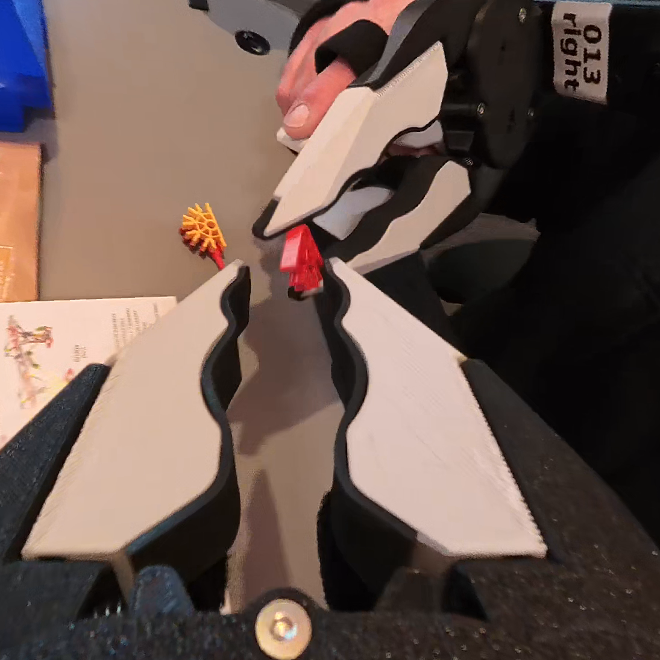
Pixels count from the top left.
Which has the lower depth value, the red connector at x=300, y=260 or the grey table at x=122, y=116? The red connector is in front.
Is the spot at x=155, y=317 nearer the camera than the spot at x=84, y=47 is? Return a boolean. true
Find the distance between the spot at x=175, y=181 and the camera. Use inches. Its depth is about 13.5 inches.
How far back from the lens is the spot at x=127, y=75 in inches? Depth: 14.5 inches.
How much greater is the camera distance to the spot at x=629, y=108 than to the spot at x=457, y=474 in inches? Looks like 5.0 inches.
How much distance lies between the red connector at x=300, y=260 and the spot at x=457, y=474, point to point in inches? Close to 4.3 inches.
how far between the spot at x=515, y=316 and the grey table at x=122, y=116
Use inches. Around 13.4 inches.
